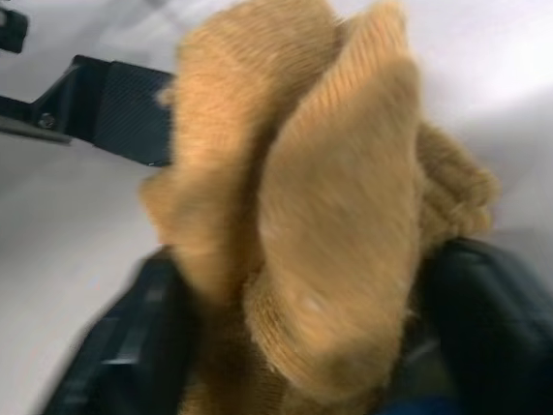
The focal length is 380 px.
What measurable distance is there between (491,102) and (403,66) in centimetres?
6.1

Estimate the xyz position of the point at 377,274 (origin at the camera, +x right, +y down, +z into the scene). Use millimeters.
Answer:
(16, 11, 61)

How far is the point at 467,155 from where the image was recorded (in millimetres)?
90

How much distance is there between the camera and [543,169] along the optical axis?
0.333 feet

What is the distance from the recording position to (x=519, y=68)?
115 millimetres

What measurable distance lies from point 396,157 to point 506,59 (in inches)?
3.25

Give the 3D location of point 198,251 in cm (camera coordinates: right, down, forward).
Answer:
(-1.5, 0.8, 7.3)

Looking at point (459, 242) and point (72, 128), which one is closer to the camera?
point (459, 242)

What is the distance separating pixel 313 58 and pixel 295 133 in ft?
0.060

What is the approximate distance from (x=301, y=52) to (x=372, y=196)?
31mm

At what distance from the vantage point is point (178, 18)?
17.5 cm

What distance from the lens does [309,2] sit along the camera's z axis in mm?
75

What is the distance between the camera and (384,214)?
62mm

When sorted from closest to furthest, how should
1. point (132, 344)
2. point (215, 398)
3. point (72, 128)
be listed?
1. point (132, 344)
2. point (215, 398)
3. point (72, 128)

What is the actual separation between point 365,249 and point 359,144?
1.7 centimetres

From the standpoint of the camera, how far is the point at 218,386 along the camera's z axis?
8.4cm

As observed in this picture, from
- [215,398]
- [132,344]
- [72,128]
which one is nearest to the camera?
[132,344]

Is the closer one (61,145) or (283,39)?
(283,39)

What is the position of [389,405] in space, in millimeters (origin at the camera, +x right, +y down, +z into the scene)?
(24, 42, 80)

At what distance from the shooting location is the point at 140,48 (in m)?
0.172

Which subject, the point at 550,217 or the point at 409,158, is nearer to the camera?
the point at 409,158

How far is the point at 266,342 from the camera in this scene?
0.069 metres

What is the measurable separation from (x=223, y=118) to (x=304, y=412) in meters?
0.063
